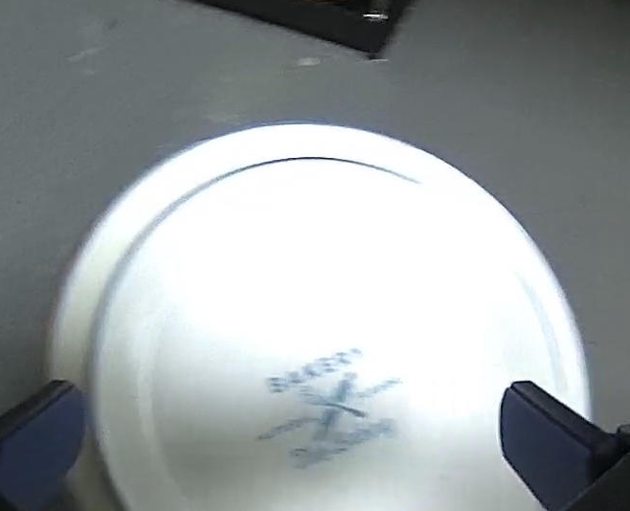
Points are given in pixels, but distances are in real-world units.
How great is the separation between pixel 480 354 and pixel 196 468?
12.2cm

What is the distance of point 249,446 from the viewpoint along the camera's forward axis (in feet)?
0.802

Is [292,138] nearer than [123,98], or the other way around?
[292,138]

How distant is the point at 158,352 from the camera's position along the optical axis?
0.773 feet

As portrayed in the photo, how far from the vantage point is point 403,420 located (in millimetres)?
266

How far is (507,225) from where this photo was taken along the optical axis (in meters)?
0.285

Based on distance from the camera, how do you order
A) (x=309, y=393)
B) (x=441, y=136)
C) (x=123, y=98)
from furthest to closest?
(x=441, y=136), (x=123, y=98), (x=309, y=393)

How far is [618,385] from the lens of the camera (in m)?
0.332

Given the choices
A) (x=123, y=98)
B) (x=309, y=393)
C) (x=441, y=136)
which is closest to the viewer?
(x=309, y=393)

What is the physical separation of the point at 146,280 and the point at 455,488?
13.8 cm

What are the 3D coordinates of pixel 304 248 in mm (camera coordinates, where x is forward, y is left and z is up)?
(275, 4, 3)

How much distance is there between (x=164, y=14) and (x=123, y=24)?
0.021 meters

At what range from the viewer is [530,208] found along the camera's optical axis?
0.354 metres

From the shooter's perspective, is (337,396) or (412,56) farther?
(412,56)

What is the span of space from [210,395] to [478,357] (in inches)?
4.29

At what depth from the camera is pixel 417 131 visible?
0.350 metres

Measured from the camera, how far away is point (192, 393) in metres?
0.243

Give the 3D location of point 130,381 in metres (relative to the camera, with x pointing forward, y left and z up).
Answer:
(0.221, 0.058, -0.040)

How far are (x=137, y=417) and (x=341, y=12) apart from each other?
8.43 inches

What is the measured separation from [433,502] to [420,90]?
0.207 m

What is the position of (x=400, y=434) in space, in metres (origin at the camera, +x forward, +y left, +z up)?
(0.263, -0.032, -0.068)

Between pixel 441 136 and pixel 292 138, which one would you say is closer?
pixel 292 138

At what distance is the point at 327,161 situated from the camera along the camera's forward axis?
10.54 inches
